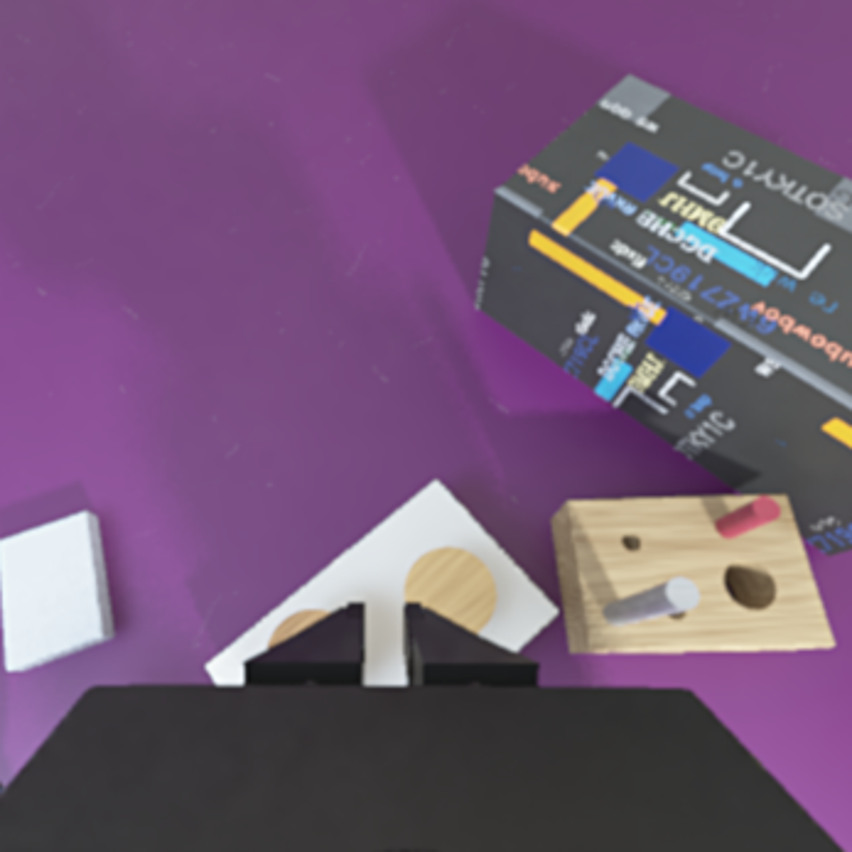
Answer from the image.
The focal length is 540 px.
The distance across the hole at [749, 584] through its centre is 0.018 m.
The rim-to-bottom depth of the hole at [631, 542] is 0.010 m.
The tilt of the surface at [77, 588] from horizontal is 0 deg.
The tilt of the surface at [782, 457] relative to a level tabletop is 90 deg.
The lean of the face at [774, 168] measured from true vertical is 90 deg.
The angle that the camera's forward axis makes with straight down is 25 deg.
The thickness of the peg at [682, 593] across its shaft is 0.009 m.
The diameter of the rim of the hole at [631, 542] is 0.007 m.
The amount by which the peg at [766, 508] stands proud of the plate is 0.026 m.
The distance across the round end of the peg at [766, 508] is 0.009 m.
